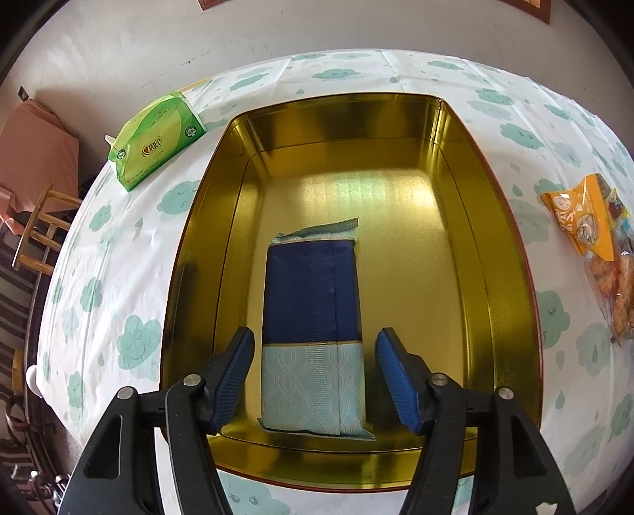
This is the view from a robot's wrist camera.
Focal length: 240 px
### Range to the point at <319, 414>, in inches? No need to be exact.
4 inches.

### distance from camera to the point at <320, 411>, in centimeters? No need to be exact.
10 centimeters.

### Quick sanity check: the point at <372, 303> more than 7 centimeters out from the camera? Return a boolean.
True

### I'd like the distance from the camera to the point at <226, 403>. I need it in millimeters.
74 millimeters.

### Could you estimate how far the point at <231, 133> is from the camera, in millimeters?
164 millimeters.

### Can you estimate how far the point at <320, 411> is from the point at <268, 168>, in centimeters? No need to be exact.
19 centimeters.

